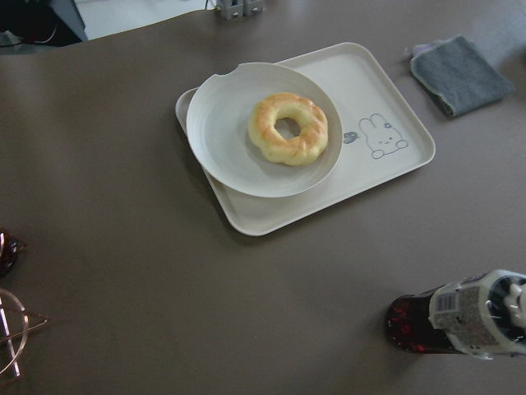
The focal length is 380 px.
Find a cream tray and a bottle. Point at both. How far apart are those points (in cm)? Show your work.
Cream tray: at (388, 143), depth ≈ 53.4 cm
Bottle: at (473, 316), depth ≈ 30.2 cm
Gap across the image ≈ 17.1 cm
Depth gap = 53.4 − 30.2 = 23.2 cm
Total distance = √(gap across the image² + depth gap²) = √(17.1² + 23.2²) = 28.8 cm
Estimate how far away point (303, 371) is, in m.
0.407
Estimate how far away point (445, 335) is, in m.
0.339
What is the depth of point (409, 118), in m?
0.555
